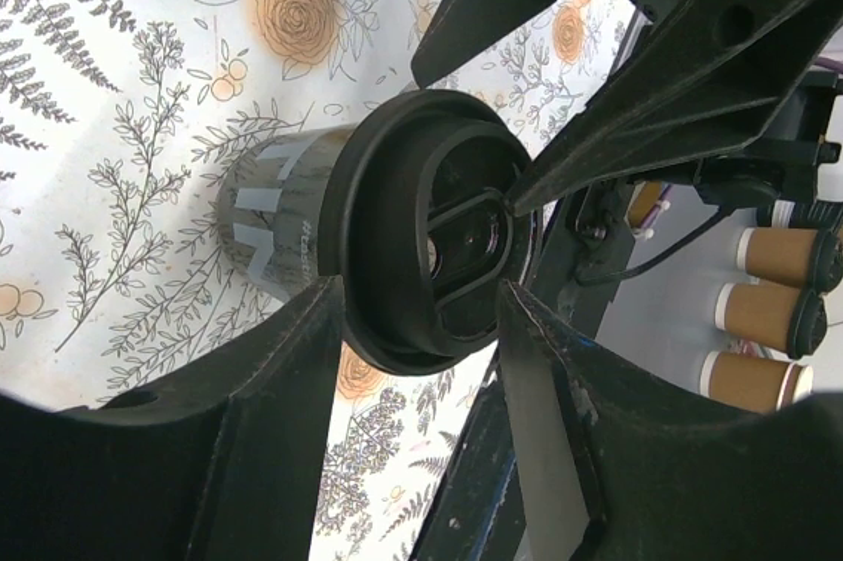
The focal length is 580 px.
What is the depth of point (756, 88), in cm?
16.0
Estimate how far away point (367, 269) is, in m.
0.157
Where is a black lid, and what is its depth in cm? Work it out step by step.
Position in the image: (808, 324)
Edges: (800, 357), (816, 294)
Span in pixels = sqrt((816 - 800)^2 + (357 - 294)^2) = 65 px
Actual span: about 7.7 cm
Depth = focal length * actual span / span in pixels = 580 * 7.7 / 65 = 68.7 cm
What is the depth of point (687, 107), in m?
0.161
